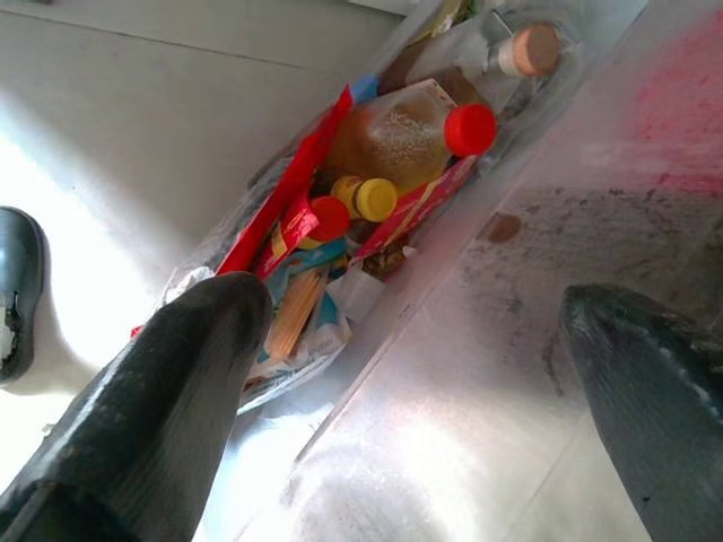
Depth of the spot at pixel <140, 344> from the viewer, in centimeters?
6.5 cm
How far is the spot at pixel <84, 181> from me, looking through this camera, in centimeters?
52.5 cm
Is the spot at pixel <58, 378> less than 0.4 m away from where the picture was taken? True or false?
false
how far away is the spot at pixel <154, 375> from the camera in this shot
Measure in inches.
2.4 in
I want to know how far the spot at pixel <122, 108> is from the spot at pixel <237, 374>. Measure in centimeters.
55.1 cm
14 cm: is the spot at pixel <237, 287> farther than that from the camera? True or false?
false
